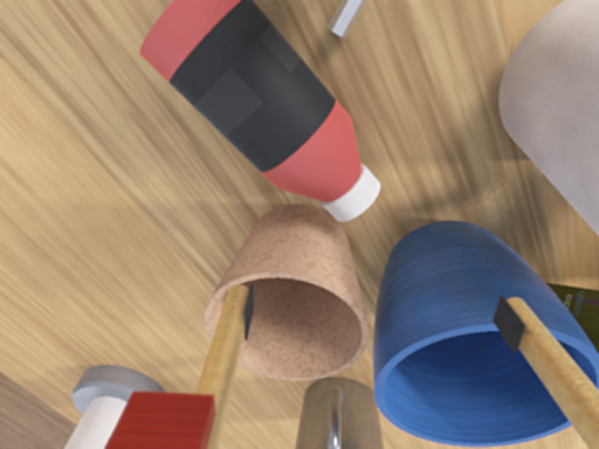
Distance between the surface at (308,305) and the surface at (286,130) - 13.4 cm
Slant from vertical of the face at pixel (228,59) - 68°
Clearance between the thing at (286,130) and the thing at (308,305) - 1.2 cm
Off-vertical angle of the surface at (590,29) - 0°
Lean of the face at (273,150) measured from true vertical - 81°
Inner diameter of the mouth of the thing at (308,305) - 7.9 cm
